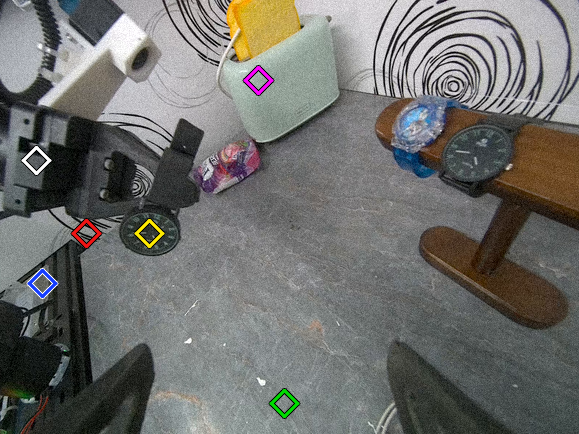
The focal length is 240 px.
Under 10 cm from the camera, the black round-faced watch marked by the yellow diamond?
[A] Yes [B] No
B
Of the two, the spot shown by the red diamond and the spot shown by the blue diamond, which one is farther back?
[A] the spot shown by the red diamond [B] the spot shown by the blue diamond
A
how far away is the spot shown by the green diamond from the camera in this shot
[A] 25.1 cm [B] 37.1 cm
A
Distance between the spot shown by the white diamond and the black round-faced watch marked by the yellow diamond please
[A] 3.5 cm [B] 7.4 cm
B
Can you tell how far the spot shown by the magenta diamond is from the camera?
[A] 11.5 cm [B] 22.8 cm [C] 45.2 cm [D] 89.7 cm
C
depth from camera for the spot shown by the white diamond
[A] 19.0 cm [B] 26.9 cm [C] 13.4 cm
C
